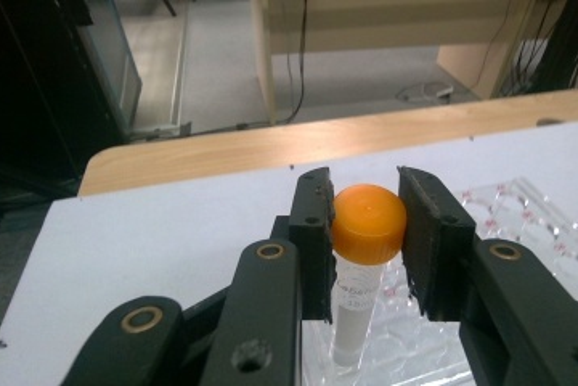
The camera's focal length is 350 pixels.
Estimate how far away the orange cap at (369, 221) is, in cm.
10.6
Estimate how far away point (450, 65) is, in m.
2.16
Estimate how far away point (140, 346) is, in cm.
5.1
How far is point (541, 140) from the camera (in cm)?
38.2
